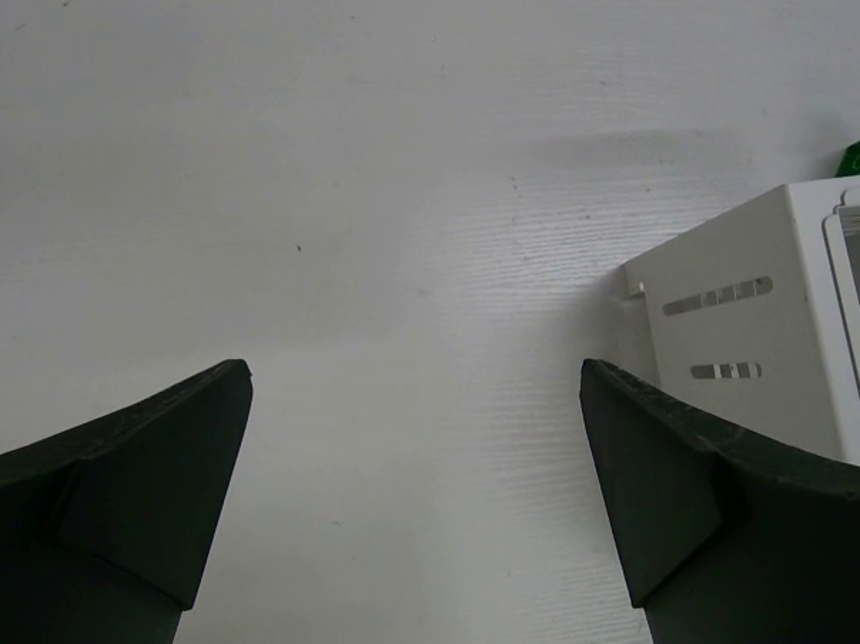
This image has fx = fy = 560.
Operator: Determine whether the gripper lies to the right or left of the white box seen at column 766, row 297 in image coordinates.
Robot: left
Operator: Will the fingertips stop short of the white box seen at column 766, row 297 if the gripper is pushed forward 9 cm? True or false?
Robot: false
